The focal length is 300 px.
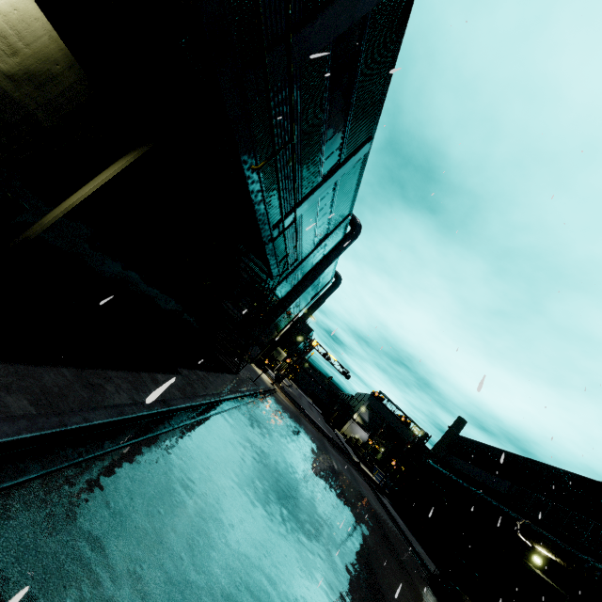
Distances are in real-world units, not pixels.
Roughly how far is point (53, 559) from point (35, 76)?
22.0 ft

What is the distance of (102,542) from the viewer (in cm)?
356

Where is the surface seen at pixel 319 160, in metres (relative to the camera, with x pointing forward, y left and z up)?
(14.20, -0.87, 6.64)

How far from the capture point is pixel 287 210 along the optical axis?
15312mm

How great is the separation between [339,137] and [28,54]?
12188 millimetres

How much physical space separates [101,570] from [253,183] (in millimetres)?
6135

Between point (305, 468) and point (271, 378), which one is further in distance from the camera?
point (271, 378)

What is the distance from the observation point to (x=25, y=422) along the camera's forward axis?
3.67 metres

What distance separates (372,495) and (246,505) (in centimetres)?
2800

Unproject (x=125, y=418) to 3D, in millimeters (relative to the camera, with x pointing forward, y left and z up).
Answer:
(5516, 3215, -2146)

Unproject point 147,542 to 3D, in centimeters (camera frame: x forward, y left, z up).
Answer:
(406, 208, -326)

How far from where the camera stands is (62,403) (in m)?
4.49

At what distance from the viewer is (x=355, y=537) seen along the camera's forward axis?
40.5 ft

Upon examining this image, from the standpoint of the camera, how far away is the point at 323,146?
1354 cm

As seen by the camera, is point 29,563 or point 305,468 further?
point 305,468

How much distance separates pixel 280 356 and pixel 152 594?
226 ft

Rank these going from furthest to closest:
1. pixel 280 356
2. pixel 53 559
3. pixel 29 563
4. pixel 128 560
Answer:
1. pixel 280 356
2. pixel 128 560
3. pixel 53 559
4. pixel 29 563

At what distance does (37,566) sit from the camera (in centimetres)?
285

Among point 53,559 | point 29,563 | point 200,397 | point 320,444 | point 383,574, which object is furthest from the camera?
point 320,444

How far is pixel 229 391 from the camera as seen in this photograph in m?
14.4

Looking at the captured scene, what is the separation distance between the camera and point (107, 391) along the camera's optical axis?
5770 mm

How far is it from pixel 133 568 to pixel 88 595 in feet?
2.18

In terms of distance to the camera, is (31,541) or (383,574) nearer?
(31,541)
